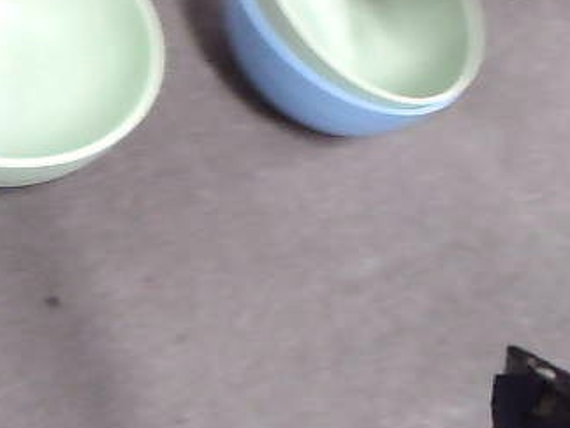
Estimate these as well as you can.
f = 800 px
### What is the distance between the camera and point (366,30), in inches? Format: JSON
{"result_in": 18.3}

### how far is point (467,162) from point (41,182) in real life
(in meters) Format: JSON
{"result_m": 0.257}

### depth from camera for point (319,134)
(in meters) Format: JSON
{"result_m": 0.436}

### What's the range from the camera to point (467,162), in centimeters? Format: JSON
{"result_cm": 47.7}

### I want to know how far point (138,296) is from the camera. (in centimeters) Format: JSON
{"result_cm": 34.3}

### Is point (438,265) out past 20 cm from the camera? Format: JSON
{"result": true}

